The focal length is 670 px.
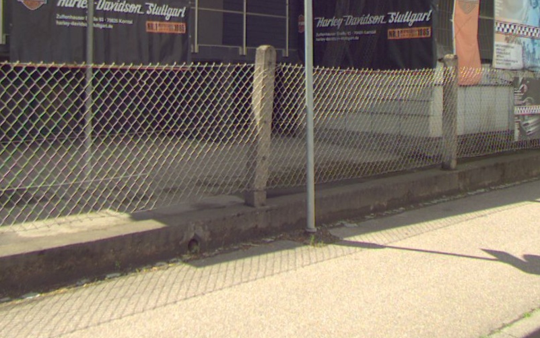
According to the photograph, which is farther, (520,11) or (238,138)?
(520,11)

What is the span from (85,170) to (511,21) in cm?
749

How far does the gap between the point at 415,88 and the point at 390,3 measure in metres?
1.27

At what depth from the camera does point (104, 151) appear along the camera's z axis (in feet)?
28.4

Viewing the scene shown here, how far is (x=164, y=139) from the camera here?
1017cm

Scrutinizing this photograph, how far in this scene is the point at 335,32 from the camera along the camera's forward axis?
33.6ft

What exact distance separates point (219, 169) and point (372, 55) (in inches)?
139

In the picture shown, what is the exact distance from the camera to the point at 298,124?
11.3 m

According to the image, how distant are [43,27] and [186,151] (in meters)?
2.53

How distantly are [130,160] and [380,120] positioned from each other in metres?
4.05

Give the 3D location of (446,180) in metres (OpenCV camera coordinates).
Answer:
(1.91, 0.10, 7.65)

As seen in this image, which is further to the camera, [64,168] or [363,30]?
[363,30]

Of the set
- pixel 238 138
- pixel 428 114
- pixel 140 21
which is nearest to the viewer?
pixel 140 21

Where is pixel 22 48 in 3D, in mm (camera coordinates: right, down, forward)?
(-2893, -1336, 7488)

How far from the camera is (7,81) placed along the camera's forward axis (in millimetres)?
9223

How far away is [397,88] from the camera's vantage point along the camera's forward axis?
9969 millimetres

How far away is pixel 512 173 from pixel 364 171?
6.85 feet

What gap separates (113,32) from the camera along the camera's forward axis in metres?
8.43

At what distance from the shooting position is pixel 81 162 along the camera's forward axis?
25.7 feet

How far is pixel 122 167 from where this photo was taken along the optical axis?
7.58 metres

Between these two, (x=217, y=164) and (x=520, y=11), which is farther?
(x=520, y=11)

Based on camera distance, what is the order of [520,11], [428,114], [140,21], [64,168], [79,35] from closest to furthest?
[64,168], [79,35], [140,21], [428,114], [520,11]

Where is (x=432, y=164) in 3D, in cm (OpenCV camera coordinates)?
(207, -8, 890)
